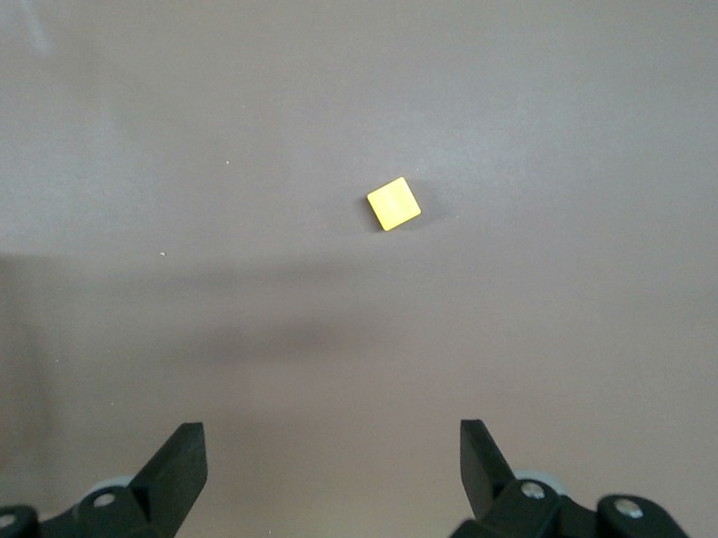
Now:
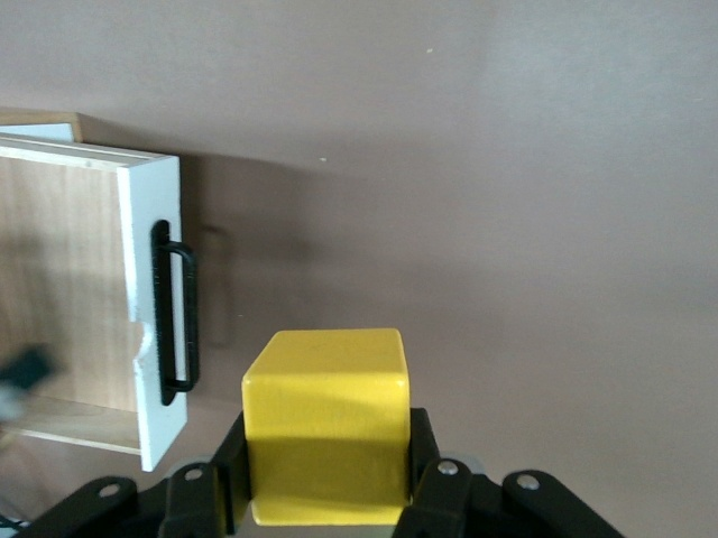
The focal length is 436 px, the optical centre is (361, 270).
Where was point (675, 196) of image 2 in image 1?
[426, 238]
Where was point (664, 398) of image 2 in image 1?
[476, 398]
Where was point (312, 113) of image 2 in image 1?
[149, 221]
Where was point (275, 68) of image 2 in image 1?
[114, 192]
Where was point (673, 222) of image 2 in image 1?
[431, 257]
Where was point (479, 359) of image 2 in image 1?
[325, 398]
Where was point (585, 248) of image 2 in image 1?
[377, 288]
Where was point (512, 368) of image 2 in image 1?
[353, 400]
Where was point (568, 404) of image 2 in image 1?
[406, 422]
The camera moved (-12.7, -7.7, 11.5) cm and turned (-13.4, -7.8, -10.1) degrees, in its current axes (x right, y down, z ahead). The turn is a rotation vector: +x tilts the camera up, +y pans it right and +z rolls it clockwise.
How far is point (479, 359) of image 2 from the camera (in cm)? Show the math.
Match in image 1: (325, 398)
Lens distortion: small
With the camera's turn undone = (325, 398) rotated by (13.4, 7.8, 10.1) degrees = (372, 290)
Parallax in x = 372 - 479 = -107 px
Pixels from centre = 372 - 361 = 11 px
Depth = (focal length * move right - pixels from centre * move ahead) / parallax = (436 * (-12.7) - 11 * 11.5) / (-107) = (-5537.2 - 126.5) / (-107) = -5663.7 / (-107) = 52.9 cm
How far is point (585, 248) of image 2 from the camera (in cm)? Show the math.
Match in image 1: (377, 288)
Lens distortion: small
With the camera's turn undone = (377, 288) rotated by (13.4, 7.8, 10.1) degrees = (444, 193)
Parallax in x = 444 - 585 = -141 px
Pixels from centre = 444 - 361 = 83 px
Depth = (focal length * move right - pixels from centre * move ahead) / parallax = (436 * (-12.7) - 83 * 11.5) / (-141) = (-5537.2 - 954.5) / (-141) = -6491.7 / (-141) = 46.0 cm
